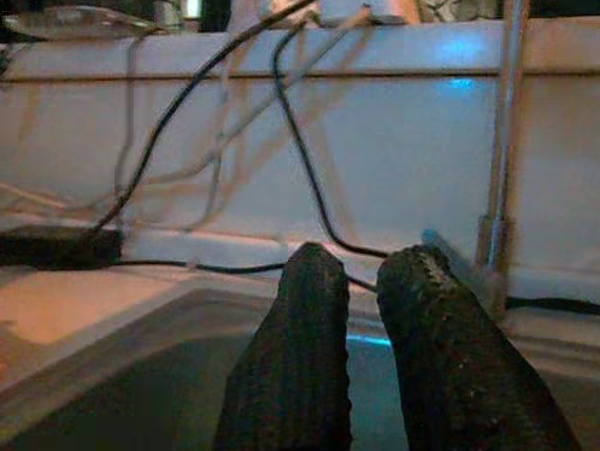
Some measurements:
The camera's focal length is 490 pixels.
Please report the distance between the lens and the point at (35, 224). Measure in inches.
23.0 inches.
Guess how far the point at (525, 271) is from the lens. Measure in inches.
15.6 inches.
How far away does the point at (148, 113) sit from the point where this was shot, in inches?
20.0 inches.
